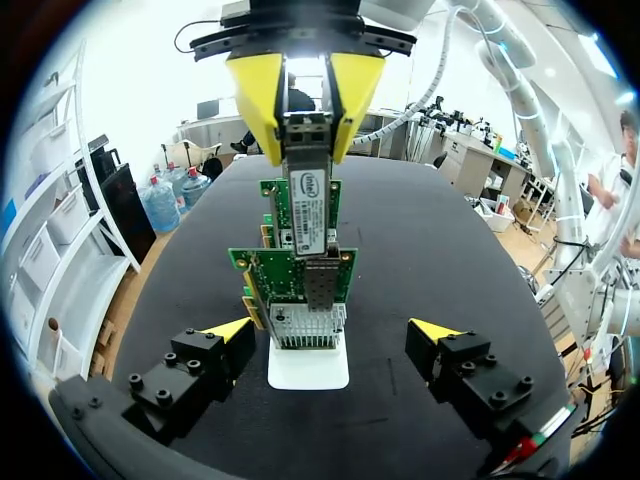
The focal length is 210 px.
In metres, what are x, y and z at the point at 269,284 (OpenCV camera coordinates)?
(-0.036, 0.024, 0.119)

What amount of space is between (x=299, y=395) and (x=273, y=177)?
0.470 m

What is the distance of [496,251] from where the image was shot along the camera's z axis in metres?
0.343

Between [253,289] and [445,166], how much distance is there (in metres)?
2.221

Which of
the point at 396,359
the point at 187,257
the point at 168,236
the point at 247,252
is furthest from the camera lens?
the point at 168,236

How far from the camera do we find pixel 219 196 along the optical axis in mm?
422

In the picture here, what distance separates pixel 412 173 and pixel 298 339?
59.0cm

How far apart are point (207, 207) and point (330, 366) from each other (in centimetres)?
38.6

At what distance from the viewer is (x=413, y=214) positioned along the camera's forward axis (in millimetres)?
411

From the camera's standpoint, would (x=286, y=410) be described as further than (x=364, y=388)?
No

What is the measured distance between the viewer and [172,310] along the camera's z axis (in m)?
0.209

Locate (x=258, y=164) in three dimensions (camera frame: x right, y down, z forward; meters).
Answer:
(-0.210, -0.235, 0.563)

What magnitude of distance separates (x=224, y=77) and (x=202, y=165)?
61.42 inches

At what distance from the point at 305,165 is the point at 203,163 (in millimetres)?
2253

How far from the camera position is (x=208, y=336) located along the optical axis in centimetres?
7.1

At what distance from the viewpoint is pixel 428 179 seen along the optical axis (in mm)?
571

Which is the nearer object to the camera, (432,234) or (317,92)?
(432,234)

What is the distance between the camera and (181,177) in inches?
56.23

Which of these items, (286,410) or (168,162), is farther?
(168,162)

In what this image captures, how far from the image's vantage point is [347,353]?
7.93 inches

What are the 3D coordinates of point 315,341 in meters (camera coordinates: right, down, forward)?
(-0.013, 0.088, 0.177)

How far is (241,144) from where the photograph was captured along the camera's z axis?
2.073 metres

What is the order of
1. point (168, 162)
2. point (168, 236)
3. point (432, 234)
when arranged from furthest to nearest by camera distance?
point (168, 162) → point (168, 236) → point (432, 234)
